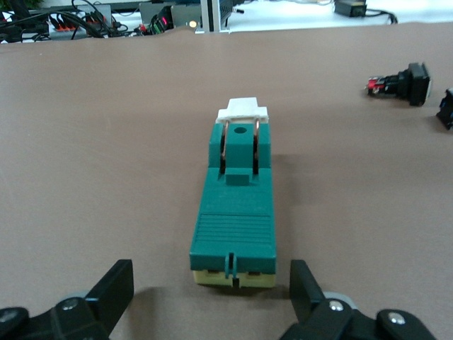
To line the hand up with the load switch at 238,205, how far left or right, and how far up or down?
right 1.6 centimetres; up 4.4 centimetres
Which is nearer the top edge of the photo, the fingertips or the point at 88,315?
the fingertips
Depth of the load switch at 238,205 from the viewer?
15.8 centimetres
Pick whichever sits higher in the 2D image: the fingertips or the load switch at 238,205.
the load switch at 238,205
